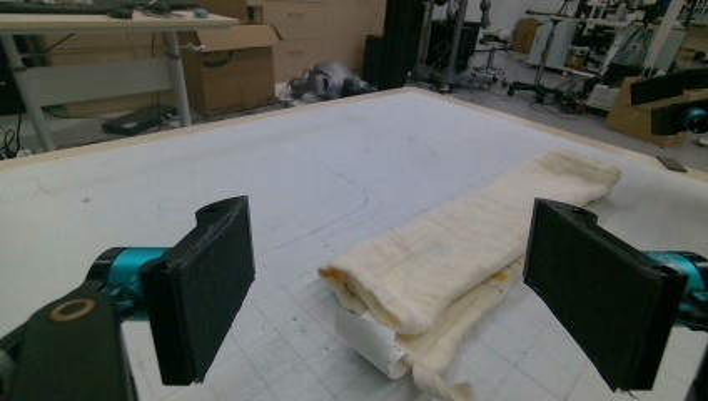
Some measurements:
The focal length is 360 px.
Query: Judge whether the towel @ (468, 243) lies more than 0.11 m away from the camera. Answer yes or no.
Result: yes
